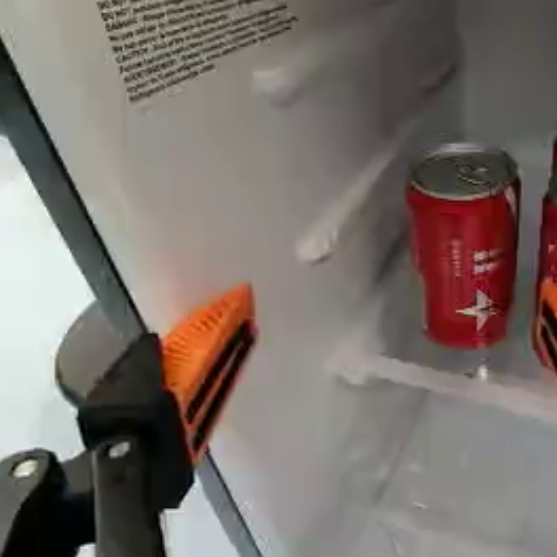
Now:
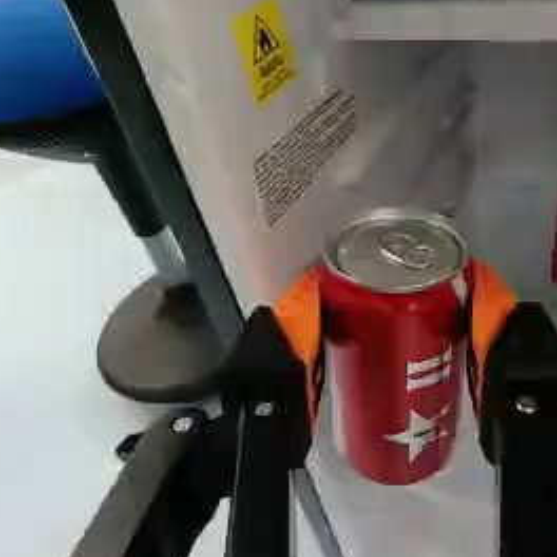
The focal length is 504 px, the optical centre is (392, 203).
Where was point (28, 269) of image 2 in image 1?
[3, 272]
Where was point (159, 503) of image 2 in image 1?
on the gripper
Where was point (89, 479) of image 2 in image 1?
hidden
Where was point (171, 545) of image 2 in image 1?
on the gripper
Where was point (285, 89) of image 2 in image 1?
out of view
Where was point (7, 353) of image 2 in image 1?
out of view
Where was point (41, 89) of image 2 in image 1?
out of view
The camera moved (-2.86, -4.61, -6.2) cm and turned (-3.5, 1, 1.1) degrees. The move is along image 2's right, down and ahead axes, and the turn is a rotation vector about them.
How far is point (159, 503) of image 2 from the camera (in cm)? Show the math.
Match in image 1: it moves with the camera, so can't triangulate
Depth ≈ 10.5 cm
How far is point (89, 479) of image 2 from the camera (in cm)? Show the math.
Match in image 1: hidden, so can't triangulate
Depth ≈ 68.7 cm
